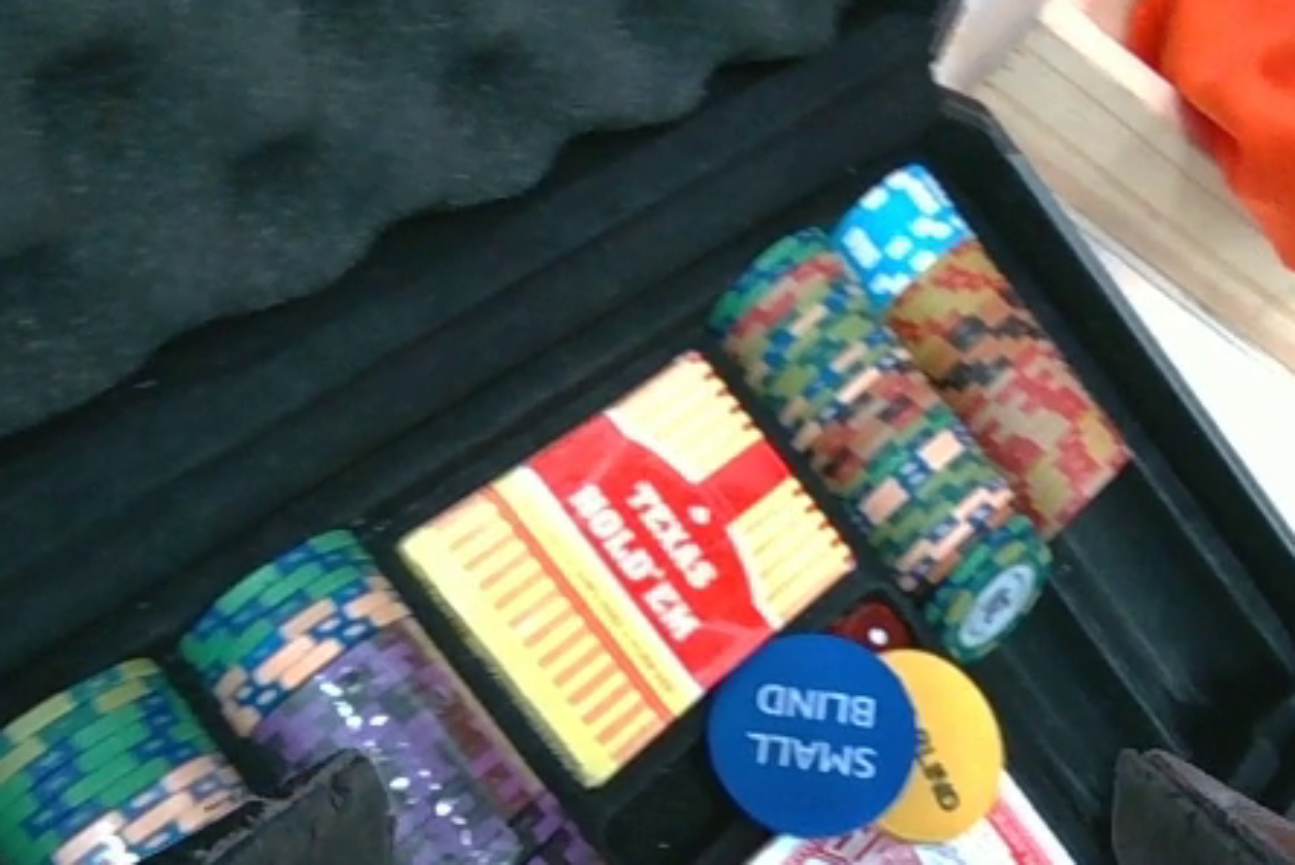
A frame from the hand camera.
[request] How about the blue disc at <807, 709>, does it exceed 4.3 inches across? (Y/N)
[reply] N
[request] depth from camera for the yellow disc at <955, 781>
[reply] 12.0 inches
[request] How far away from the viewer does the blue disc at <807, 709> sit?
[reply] 11.5 inches
